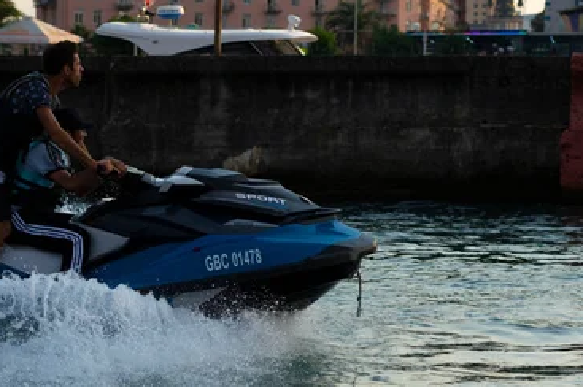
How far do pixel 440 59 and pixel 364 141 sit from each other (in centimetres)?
153

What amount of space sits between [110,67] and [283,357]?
12790 millimetres

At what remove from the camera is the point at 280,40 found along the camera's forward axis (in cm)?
2774

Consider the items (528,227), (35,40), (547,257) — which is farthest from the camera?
(35,40)

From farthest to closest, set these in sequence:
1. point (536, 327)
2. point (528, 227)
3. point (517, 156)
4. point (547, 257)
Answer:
point (517, 156) > point (528, 227) > point (547, 257) > point (536, 327)

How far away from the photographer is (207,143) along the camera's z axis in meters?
19.3

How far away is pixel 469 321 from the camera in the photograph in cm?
895

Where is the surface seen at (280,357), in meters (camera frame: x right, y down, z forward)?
(-0.06, 0.89, 7.47)

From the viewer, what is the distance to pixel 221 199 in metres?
7.45

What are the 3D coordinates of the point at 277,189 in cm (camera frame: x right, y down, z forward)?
(-8, -2, 768)

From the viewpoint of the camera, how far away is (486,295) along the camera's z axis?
10.0 m

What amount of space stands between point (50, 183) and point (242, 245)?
3.61 feet

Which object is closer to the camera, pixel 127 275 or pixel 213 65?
pixel 127 275

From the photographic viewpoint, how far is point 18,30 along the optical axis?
3568 cm

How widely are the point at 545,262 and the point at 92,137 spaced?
9.15 meters

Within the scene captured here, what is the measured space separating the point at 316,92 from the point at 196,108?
5.69ft

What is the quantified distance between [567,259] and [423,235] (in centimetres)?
215

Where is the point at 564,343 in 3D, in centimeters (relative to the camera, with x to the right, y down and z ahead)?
(161, 88, 819)

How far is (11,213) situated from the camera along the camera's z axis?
7312 millimetres

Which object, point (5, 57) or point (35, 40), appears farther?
point (35, 40)

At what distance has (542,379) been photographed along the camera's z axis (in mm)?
7151

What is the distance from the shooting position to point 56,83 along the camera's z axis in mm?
7487
